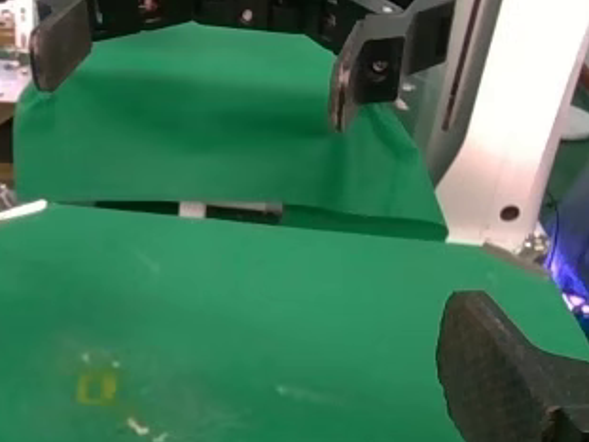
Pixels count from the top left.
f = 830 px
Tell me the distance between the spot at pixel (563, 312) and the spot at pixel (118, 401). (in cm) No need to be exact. 47 cm.
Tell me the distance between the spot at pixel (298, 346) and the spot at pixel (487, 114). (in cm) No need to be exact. 139 cm.
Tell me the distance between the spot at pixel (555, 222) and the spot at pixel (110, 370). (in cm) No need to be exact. 185 cm.
